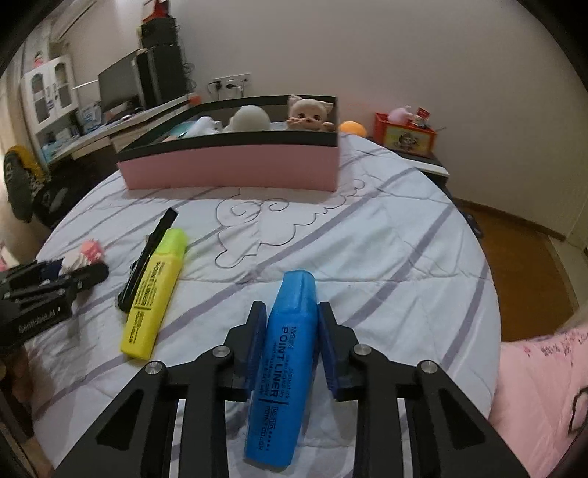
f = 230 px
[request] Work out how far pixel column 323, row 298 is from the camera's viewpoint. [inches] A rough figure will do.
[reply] In this image, the depth of pixel column 323, row 298 is roughly 5 in.
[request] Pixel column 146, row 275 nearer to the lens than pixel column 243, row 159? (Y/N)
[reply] Y.
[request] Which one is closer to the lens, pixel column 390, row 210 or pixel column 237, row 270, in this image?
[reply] Checking pixel column 390, row 210 against pixel column 237, row 270, the one with less depth is pixel column 237, row 270.
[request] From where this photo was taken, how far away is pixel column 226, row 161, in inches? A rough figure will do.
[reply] The scene depth at pixel column 226, row 161 is 8 in.
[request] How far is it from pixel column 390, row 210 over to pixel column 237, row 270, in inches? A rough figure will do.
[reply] Pixel column 390, row 210 and pixel column 237, row 270 are 5 in apart.
